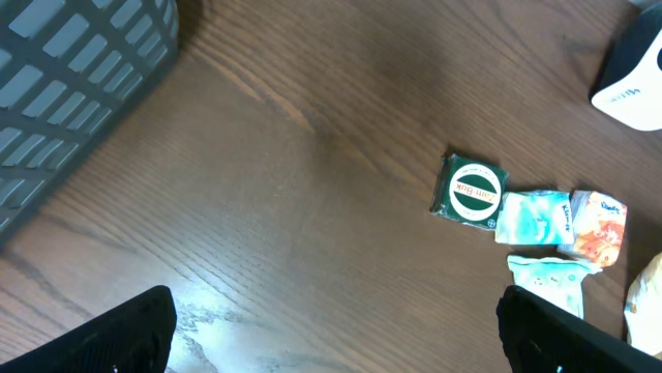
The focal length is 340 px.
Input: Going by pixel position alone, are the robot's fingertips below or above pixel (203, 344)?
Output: In the image, the robot's fingertips are above pixel (203, 344).
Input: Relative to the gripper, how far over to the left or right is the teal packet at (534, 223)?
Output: Estimate: 20.0 cm to the right.
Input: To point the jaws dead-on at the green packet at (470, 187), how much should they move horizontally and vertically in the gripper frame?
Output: Go 13.4 cm to the right and 7.3 cm down.
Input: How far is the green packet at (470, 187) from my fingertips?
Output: The gap is 27.3 cm.
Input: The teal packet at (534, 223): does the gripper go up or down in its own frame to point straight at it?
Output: In the gripper's own frame, the vertical direction toward the teal packet at (534, 223) is down.
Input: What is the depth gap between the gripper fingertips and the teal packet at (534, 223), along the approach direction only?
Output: Estimated 21.2 cm.
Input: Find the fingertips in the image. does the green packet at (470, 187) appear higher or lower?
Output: The green packet at (470, 187) is higher in the image.
